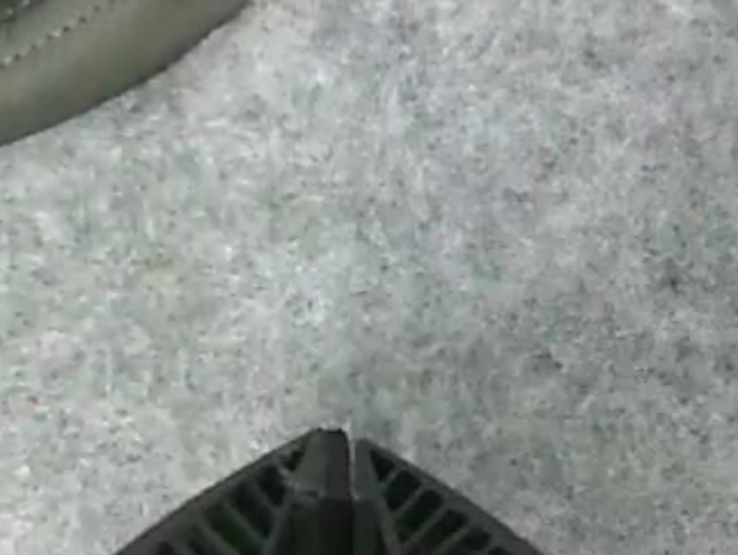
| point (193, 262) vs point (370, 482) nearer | point (370, 482) |
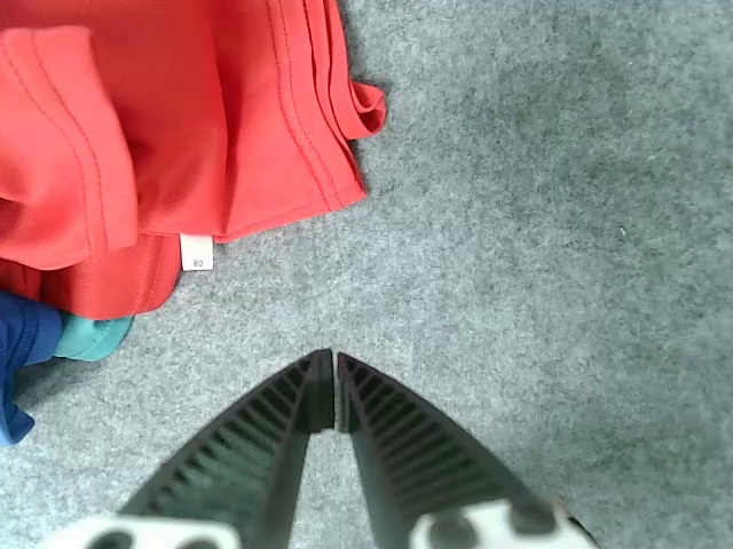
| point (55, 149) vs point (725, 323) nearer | point (55, 149) |
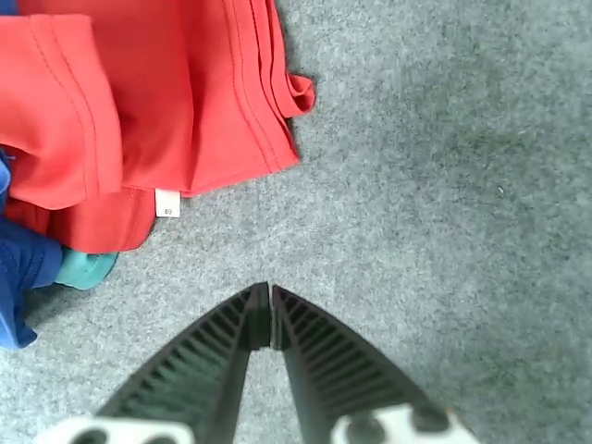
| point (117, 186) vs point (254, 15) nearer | point (117, 186) |
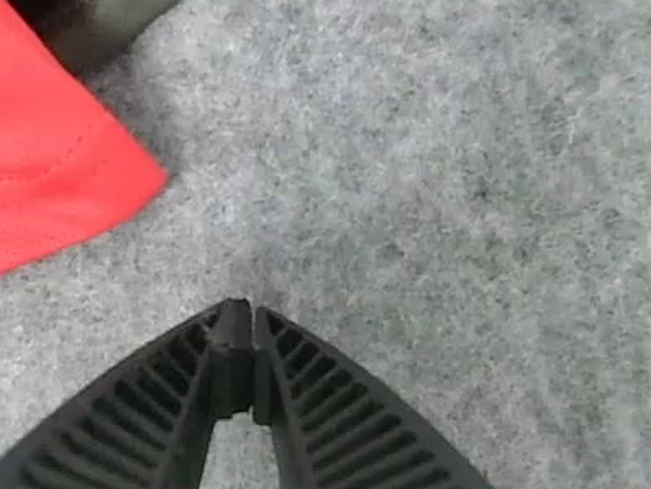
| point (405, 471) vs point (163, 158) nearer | point (405, 471) |
